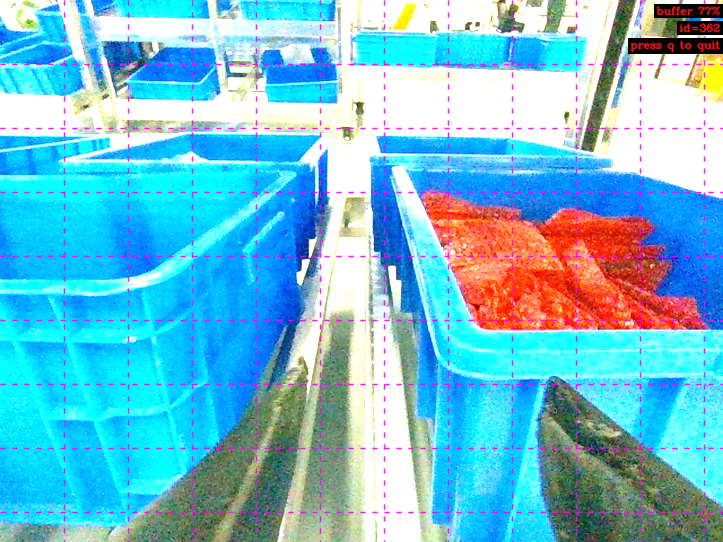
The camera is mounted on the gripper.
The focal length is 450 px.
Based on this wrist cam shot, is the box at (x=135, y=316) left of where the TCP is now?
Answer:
Yes
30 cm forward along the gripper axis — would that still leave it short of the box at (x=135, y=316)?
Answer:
No
